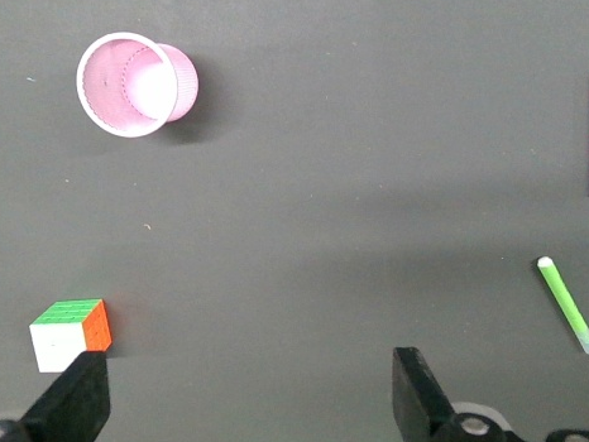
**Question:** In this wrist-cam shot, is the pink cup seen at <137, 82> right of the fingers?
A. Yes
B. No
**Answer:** B

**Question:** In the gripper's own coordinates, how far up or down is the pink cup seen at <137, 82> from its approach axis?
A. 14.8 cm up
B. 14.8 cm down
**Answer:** A

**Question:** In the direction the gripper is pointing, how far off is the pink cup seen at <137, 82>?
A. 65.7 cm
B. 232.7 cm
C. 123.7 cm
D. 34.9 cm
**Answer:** D

